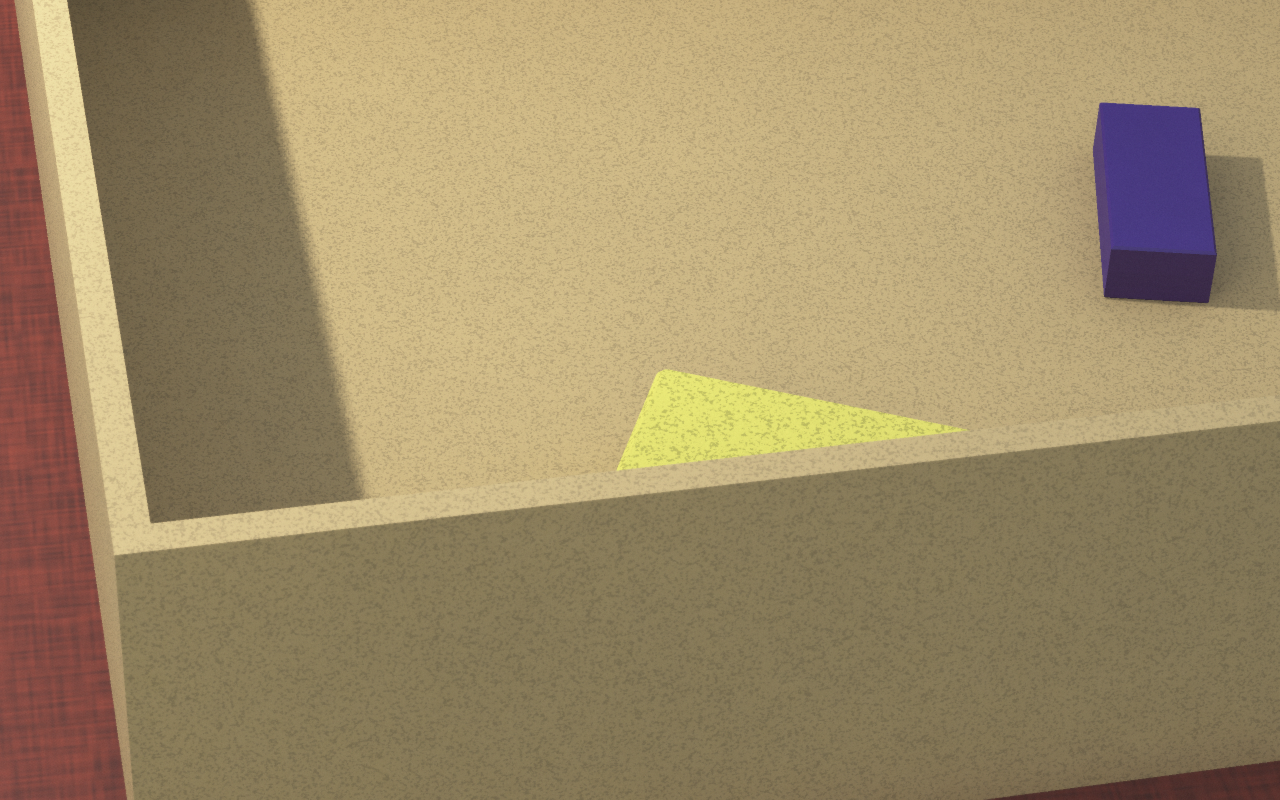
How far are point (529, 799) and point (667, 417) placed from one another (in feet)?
0.435

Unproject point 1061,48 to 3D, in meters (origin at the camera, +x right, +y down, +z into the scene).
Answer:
(0.137, -0.114, 1.190)

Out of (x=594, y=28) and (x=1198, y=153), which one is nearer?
(x=1198, y=153)

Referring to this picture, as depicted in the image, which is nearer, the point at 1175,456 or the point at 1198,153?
the point at 1175,456

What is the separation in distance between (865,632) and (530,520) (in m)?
0.097

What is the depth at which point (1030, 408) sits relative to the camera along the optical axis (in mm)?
1054

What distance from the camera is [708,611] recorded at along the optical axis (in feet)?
2.872

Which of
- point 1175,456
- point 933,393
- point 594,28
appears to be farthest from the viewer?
point 594,28

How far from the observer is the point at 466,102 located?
1.156m

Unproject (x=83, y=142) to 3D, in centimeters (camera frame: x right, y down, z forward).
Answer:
(-14.2, -6.6, 94.0)

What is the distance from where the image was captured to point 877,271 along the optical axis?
109.9 cm

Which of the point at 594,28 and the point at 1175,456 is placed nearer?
the point at 1175,456

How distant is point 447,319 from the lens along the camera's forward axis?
1075 mm

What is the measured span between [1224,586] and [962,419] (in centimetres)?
15.6

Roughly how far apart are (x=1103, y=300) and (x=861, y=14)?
15.9 cm

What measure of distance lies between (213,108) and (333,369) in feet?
0.434

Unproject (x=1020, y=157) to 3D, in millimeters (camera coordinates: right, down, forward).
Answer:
(119, -76, 1144)

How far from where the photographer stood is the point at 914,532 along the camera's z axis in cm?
87.3

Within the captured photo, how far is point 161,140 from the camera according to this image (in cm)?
113.6

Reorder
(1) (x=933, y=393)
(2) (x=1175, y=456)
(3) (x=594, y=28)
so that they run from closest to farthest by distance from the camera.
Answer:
(2) (x=1175, y=456) < (1) (x=933, y=393) < (3) (x=594, y=28)

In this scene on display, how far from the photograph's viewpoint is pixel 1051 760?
93.6 centimetres

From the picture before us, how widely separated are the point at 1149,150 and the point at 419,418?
244 millimetres

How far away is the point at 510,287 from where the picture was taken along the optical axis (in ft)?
3.566
